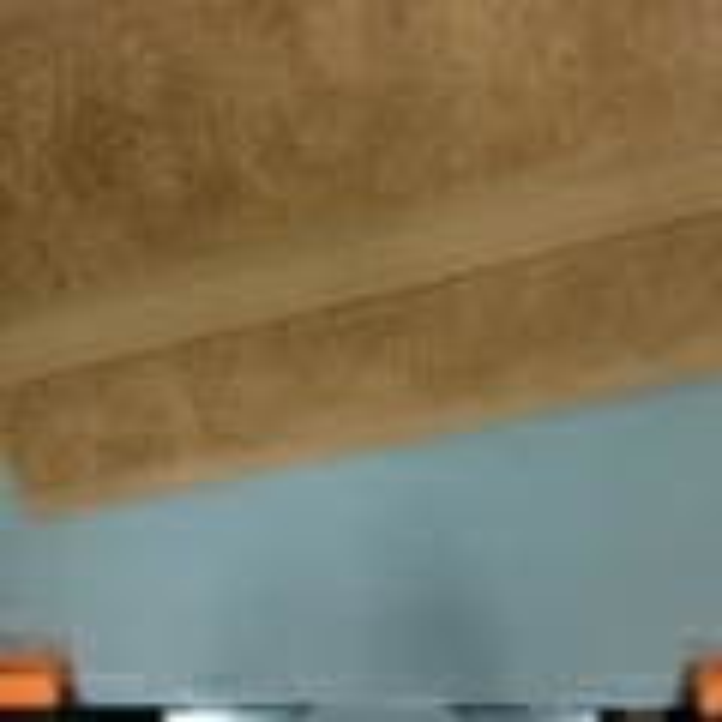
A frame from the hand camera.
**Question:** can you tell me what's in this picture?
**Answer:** a brown towel with a flat woven band lies on a pale blue-grey surface, with orange gripper parts poking in at the bottom corners.

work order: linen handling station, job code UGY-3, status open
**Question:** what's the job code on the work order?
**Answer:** the job code is UGY-3.

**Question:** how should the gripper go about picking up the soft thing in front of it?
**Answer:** pinch it gently near an edge or corner and lift slowly so it doesn't bunch up.

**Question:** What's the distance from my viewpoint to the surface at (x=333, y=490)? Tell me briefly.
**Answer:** Approximately 35.1 centimeters.

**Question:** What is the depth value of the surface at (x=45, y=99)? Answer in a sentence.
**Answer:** I'd estimate 28.8 centimeters.

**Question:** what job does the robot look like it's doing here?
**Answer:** probably handling or folding cloth

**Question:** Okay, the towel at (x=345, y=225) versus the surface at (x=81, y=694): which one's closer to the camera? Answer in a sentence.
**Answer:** The towel at (x=345, y=225) is closer to the camera.

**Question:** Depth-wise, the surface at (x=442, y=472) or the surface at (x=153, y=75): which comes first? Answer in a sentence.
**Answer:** It looks like the surface at (x=153, y=75) is nearer.

